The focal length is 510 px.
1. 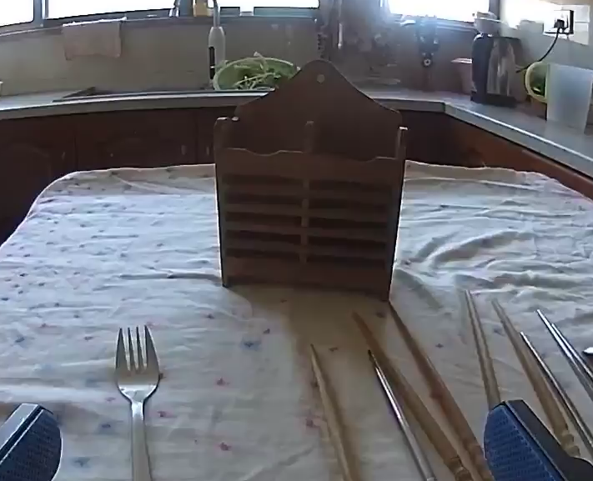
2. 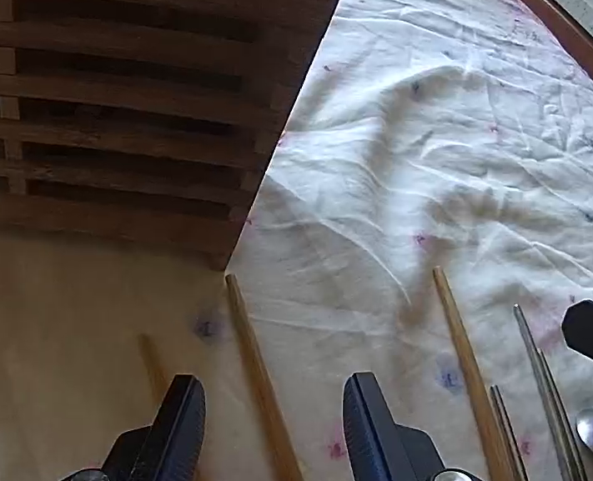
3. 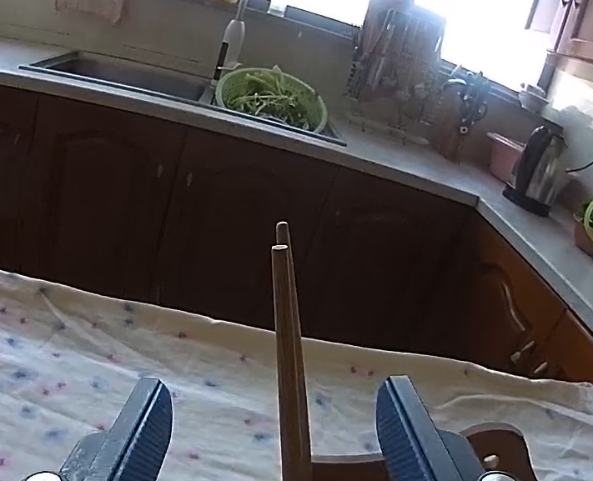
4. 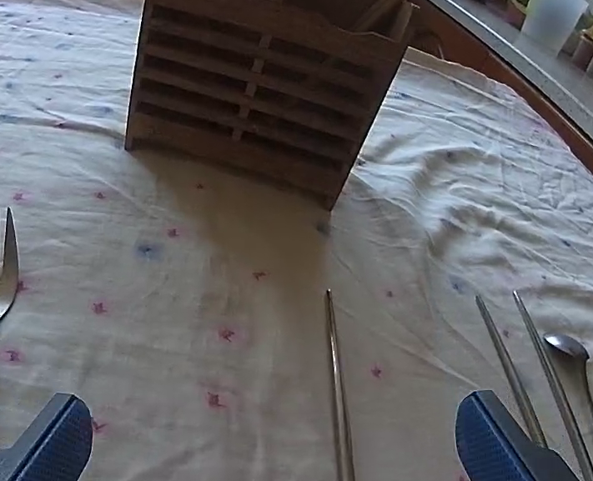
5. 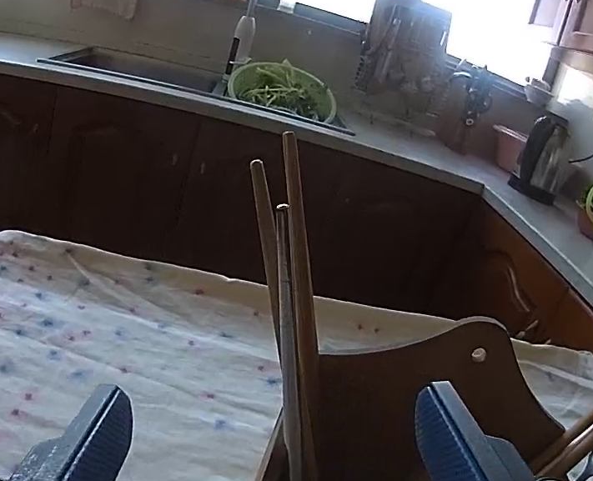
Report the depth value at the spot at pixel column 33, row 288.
Around 42.3 cm
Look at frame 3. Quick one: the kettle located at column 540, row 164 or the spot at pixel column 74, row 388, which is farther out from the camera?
The kettle located at column 540, row 164
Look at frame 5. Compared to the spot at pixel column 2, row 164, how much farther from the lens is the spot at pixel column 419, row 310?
Around 26.1 cm
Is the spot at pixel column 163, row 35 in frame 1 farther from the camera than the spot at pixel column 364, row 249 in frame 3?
Yes
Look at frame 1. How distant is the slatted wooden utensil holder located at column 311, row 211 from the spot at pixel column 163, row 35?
Around 165.9 cm
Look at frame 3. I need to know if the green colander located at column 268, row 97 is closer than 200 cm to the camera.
Yes
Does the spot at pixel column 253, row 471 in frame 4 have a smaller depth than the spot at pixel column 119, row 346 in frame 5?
Yes
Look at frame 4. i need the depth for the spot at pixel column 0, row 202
Around 24.0 cm
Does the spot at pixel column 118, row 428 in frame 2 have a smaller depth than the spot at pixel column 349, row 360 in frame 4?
Yes
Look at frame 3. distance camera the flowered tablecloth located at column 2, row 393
Around 32.6 cm
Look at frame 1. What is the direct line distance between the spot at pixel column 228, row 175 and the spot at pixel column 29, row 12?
Around 205.0 cm
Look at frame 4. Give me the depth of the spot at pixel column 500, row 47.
Around 89.0 cm
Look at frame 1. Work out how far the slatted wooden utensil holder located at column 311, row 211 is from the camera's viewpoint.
Around 40.2 cm
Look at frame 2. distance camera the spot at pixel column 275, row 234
Around 19.9 cm
